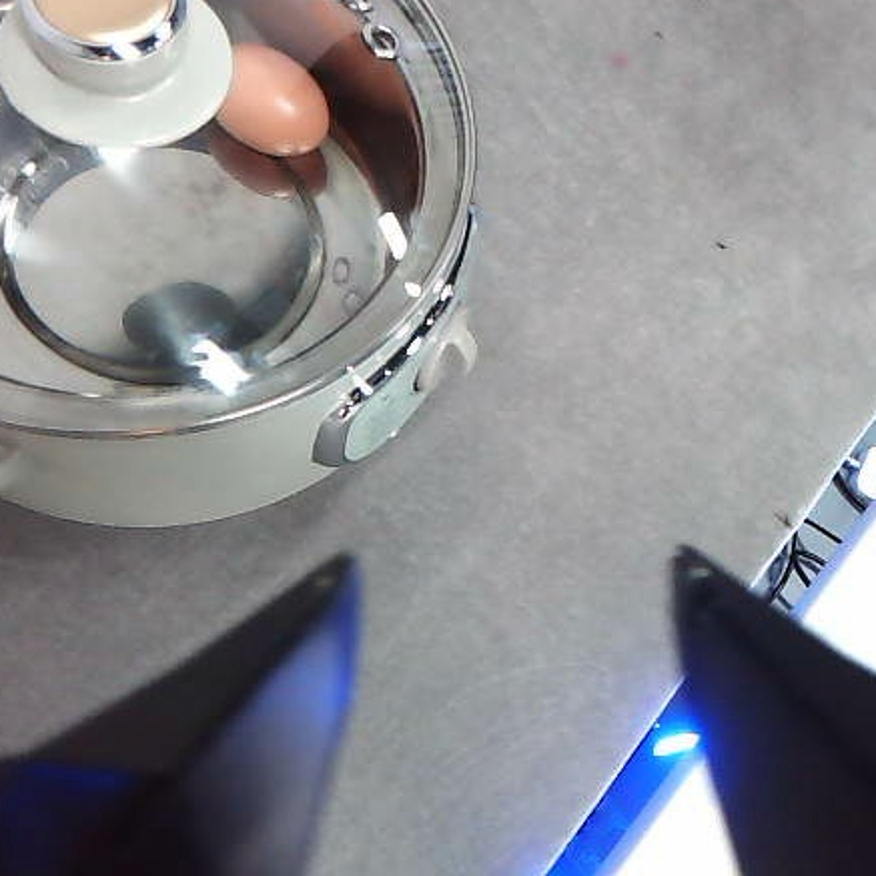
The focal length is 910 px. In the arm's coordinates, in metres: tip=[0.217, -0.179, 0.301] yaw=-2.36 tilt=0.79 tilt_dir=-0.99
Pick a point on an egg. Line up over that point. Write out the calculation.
Egg: pixel (273, 101)
Where the gripper would land: (382, 722)
Error right in the picture ~ -0.067 m
Error up in the picture ~ 0.251 m
Picture right, in the arm's axes = (cos(yaw), sin(yaw)) = (cos(-2.36), sin(-2.36)) = (-0.710, -0.704)
Picture up, in the arm's axes = (-sin(yaw), cos(yaw)) = (0.704, -0.710)
Move = error right * picture right + error up * picture up = -0.067 * (-0.710, -0.704) + 0.251 * (0.704, -0.710) = (0.224, -0.131) m
Goal = tip + move = (0.217, -0.179) + (0.224, -0.131) = (0.441, -0.310) m
Length of the move = sqrt(0.224**2 + (-0.131)**2) = 0.259 m
Already lined up (within 0.02 m)? 0.259 >= 0.02, so no
